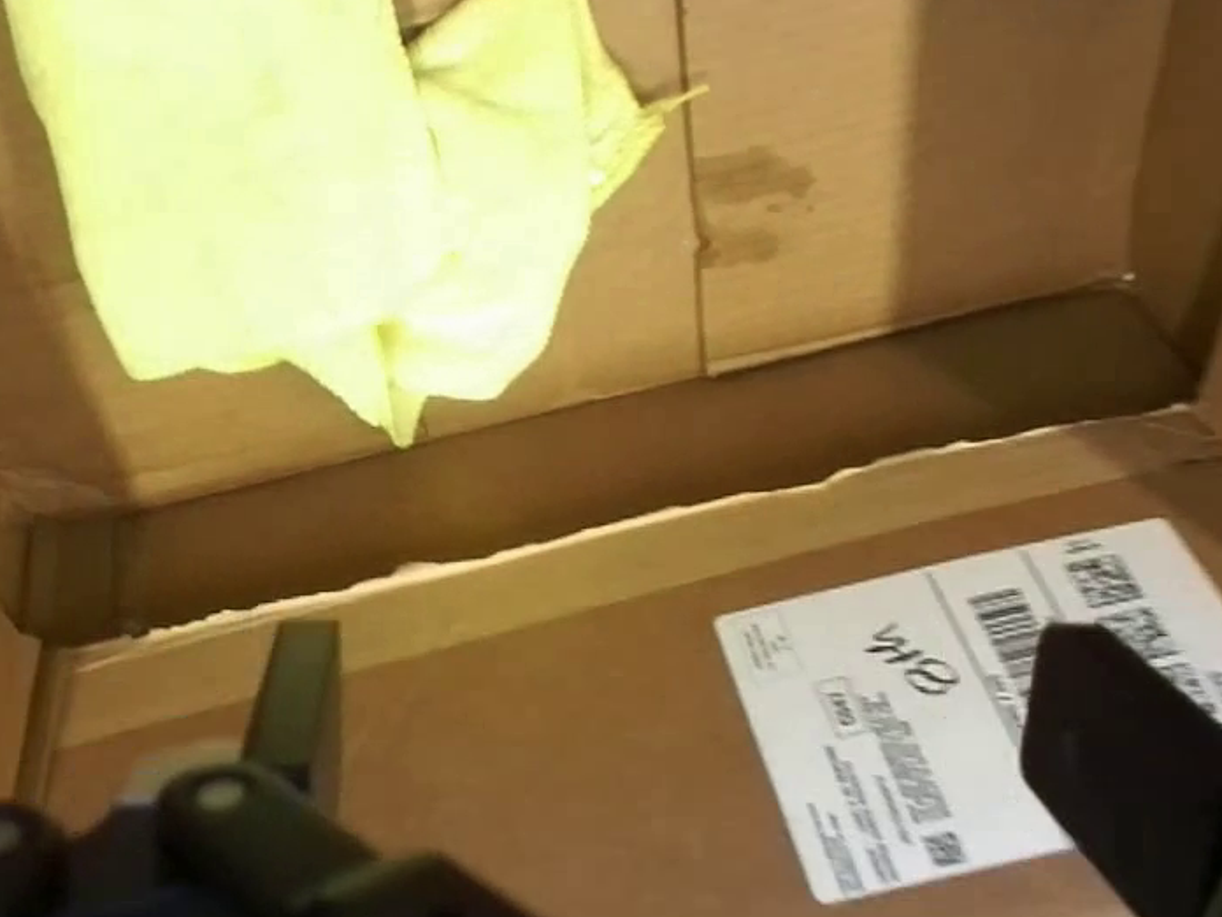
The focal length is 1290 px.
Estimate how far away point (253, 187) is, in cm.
38.3
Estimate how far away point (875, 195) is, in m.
0.494
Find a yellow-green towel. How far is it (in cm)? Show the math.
Pixel: (336, 187)
Endpoints: (51, 145), (648, 145)
Size in the image = 648 - 51 = 597 px
Actual size ~ 19.5 cm
Distance = focal length * actual size / size in the image = 1290 * 19.5 / 597 = 42.1 cm
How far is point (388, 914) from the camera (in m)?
0.091
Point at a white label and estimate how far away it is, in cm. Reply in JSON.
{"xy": [882, 666], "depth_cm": 40.1}
